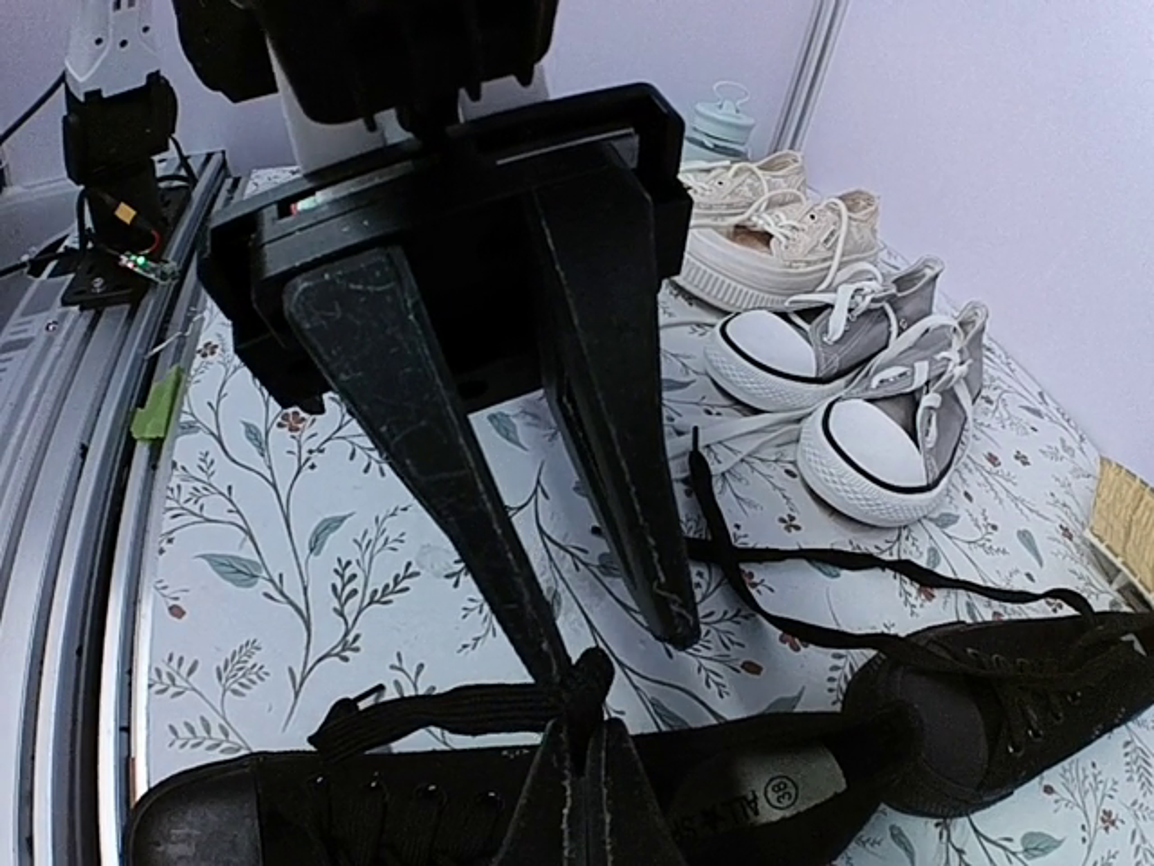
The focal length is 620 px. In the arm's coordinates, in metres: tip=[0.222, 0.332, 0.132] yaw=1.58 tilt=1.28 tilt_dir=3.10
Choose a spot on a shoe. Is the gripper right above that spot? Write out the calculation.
Shoe: at (779, 361)
Where the gripper would land: (527, 850)
Offset right in the image: about 0.133 m
Offset up in the image: about 0.250 m
Image right, in the arm's axes = (cos(yaw), sin(yaw)) = (cos(1.58), sin(1.58)) = (-0.009, 1.000)
Image up, in the arm's axes = (-sin(yaw), cos(yaw)) = (-1.000, -0.009)
Move = offset right * image right + offset up * image up = 0.133 * (-0.009, 1.000) + 0.250 * (-1.000, -0.009) = (-0.251, 0.131) m
Target = tip + move = (0.222, 0.332) + (-0.251, 0.131) = (-0.029, 0.463) m
Distance to move = sqrt((-0.251)^2 + 0.131^2) = 0.283 m
Lined up (within 0.02 m)? 0.283 >= 0.02, so no
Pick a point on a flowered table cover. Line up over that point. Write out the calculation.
Flowered table cover: at (302, 587)
Where the gripper would land: (527, 850)
Offset right in the image: about -0.100 m
Offset up in the image: about 0.097 m
Image right, in the arm's axes = (cos(yaw), sin(yaw)) = (cos(1.58), sin(1.58)) = (-0.009, 1.000)
Image up, in the arm's axes = (-sin(yaw), cos(yaw)) = (-1.000, -0.009)
Move = offset right * image right + offset up * image up = -0.100 * (-0.009, 1.000) + 0.097 * (-1.000, -0.009) = (-0.096, -0.101) m
Target = tip + move = (0.222, 0.332) + (-0.096, -0.101) = (0.126, 0.231) m
Distance to move = sqrt((-0.096)^2 + (-0.101)^2) = 0.139 m
Already lined up (within 0.02 m)? 0.139 >= 0.02, so no
